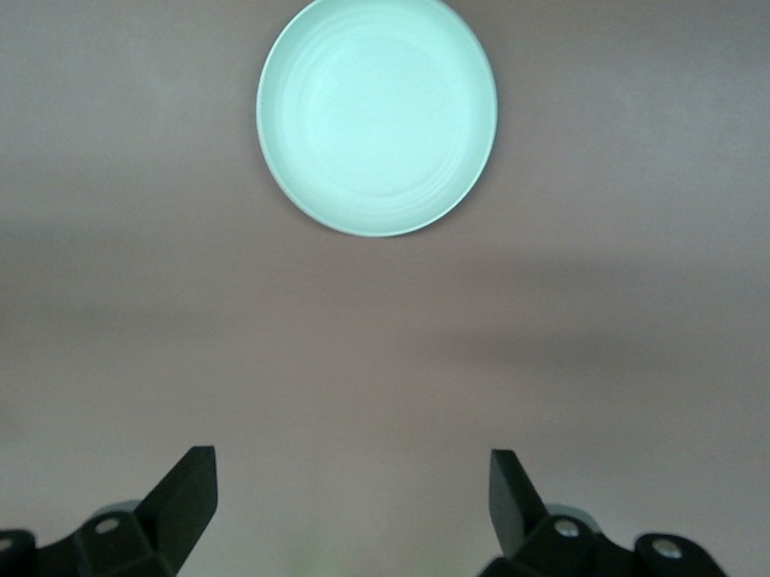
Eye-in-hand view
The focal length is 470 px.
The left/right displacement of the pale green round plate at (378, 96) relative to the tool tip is 0.4 cm right.
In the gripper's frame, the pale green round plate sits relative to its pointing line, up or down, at 21.3 cm up.
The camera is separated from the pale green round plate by 45.1 cm.
